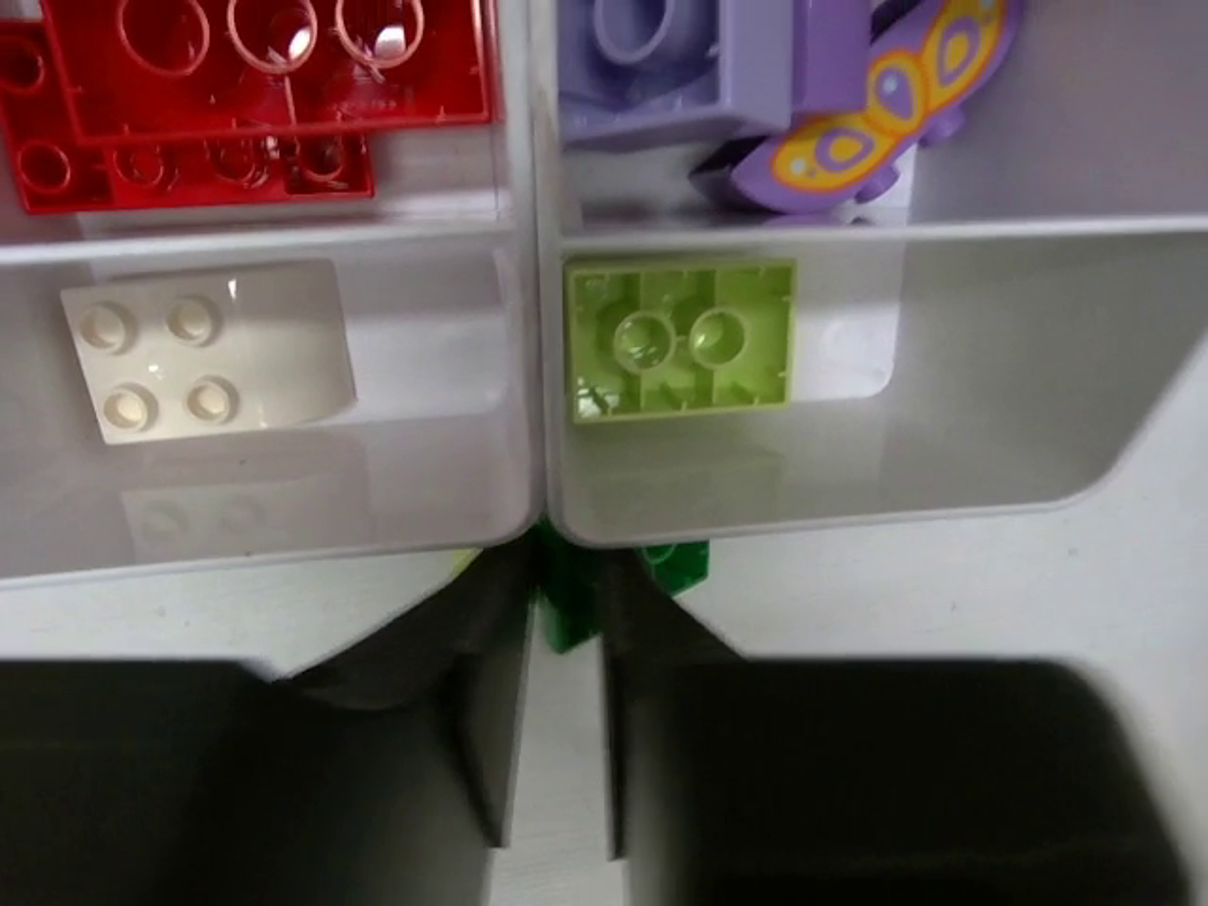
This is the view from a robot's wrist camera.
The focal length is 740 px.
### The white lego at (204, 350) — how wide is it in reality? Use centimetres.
3.2 centimetres

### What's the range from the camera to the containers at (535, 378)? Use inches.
3.7 inches

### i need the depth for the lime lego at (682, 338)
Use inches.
6.1 inches

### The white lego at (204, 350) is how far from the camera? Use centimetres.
14.7 centimetres

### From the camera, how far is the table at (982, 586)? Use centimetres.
21.5 centimetres

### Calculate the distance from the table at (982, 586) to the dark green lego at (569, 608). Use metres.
0.138 metres

